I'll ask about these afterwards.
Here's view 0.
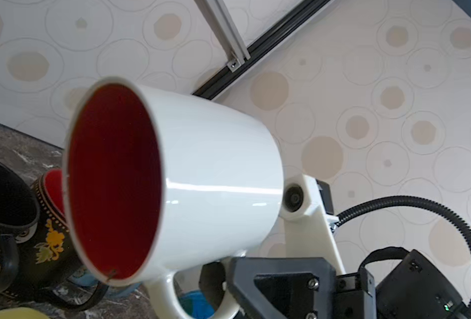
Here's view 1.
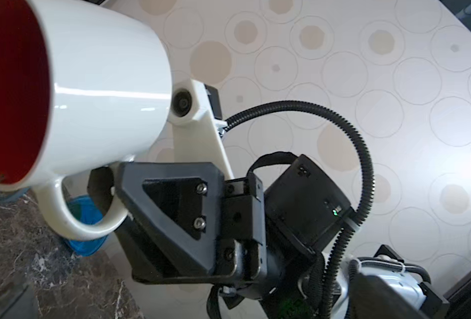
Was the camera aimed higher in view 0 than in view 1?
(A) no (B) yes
(B)
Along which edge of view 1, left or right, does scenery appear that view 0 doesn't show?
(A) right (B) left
(A)
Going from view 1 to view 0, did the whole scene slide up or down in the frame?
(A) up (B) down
(B)
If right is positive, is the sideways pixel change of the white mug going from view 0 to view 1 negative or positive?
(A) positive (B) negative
(B)
